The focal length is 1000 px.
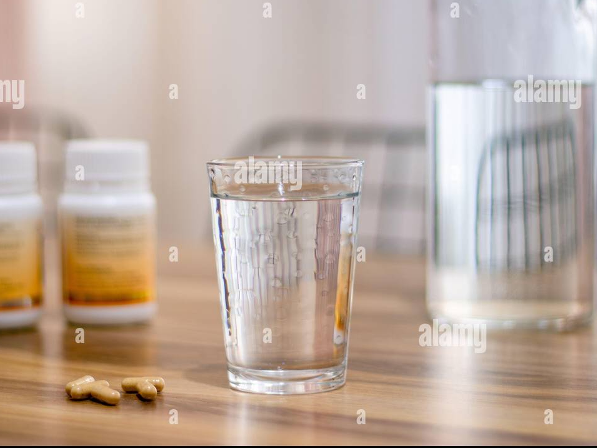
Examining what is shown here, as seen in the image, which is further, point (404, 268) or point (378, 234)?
point (378, 234)

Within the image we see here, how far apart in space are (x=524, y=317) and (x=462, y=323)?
49 millimetres

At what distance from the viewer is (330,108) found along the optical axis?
2.71m

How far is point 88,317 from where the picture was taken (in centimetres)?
82

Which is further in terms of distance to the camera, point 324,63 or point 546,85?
point 324,63

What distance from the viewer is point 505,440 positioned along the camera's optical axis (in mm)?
513

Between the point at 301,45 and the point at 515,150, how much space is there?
1.99m

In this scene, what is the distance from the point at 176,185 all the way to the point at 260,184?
243cm

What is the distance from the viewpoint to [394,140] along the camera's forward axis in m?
2.54

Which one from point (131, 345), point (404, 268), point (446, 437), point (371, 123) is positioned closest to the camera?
point (446, 437)

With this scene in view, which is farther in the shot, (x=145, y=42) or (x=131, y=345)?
(x=145, y=42)

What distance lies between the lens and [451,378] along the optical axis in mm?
649

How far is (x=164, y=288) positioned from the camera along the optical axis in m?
1.01

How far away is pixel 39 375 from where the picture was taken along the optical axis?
66 centimetres

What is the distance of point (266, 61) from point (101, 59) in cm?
56

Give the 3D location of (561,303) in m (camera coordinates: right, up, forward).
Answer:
(0.21, -0.06, 0.81)

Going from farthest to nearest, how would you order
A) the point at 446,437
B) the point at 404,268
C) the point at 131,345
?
the point at 404,268 > the point at 131,345 > the point at 446,437

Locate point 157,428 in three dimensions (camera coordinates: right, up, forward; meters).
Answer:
(-0.08, -0.11, 0.53)

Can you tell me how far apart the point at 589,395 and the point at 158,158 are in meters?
2.51

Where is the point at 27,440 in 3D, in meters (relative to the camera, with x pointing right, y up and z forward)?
(-0.14, -0.11, 0.51)

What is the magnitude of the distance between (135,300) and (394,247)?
1.85 metres

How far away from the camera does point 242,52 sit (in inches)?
113
